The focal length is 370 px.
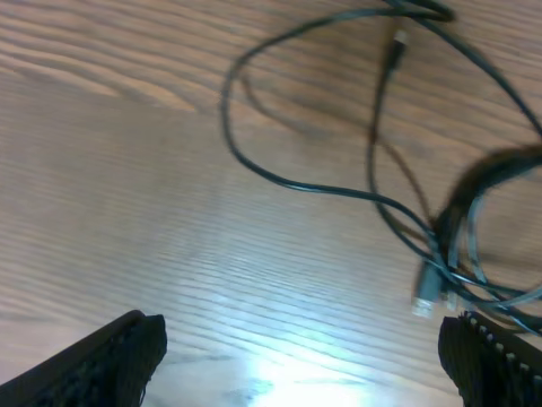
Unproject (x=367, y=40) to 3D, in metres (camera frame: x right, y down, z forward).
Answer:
(0.072, -0.122, 0.268)

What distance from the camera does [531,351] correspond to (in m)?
0.068

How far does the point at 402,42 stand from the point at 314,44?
0.065 metres

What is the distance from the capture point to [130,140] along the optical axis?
29.0 cm

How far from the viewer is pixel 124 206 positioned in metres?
0.293

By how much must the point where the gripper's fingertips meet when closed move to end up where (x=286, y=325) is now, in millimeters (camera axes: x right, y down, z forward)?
(4, 61, 190)

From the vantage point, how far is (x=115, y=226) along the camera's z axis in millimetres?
295

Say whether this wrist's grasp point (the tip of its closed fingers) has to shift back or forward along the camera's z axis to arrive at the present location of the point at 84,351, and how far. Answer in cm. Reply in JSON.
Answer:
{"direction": "back", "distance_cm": 1.9}

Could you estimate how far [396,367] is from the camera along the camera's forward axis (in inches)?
10.95

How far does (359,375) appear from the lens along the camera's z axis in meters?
0.281

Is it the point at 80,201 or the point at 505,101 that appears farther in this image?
the point at 80,201

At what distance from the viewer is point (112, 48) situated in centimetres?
28.8

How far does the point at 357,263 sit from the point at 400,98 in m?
0.129

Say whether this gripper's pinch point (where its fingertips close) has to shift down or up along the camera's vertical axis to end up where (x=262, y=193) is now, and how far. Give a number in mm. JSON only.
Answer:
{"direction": "up", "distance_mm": 41}

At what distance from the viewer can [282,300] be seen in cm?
28.5

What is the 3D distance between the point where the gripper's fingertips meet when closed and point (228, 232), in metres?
0.196

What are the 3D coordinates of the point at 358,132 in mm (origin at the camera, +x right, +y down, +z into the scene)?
(66, -53, 272)

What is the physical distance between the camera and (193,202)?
11.32 inches

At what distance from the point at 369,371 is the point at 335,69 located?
234 mm

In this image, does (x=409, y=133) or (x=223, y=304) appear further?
(x=223, y=304)

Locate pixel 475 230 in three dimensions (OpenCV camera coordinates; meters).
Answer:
(0.157, 0.020, 0.267)

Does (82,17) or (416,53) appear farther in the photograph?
(82,17)

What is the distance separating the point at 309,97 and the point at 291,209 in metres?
0.085

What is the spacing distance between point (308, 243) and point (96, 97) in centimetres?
19.6
